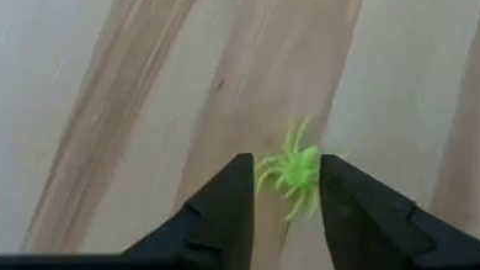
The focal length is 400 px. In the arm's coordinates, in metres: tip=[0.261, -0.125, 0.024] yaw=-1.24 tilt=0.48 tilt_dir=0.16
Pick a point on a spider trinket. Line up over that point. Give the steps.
Spider trinket: at (291, 176)
Where the gripper would land: (273, 167)
Offset right in the picture ≈ 0.006 m
Offset up in the picture ≈ -0.003 m
Picture right, in the arm's axes = (cos(yaw), sin(yaw)) = (cos(-1.24), sin(-1.24)) = (0.325, -0.946)
Picture up, in the arm's axes = (-sin(yaw), cos(yaw)) = (0.946, 0.325)
Move = offset right × picture right + offset up × picture up = 0.006 × (0.325, -0.946) + (-0.003) × (0.946, 0.325) = (-0.001, -0.007) m
Target = tip + move = (0.261, -0.125) + (-0.001, -0.007) = (0.260, -0.132) m
Length of the move = √((-0.001)² + (-0.007)²) = 0.007 m
Already lined up (within 0.02 m)? 0.007 < 0.02, so yes
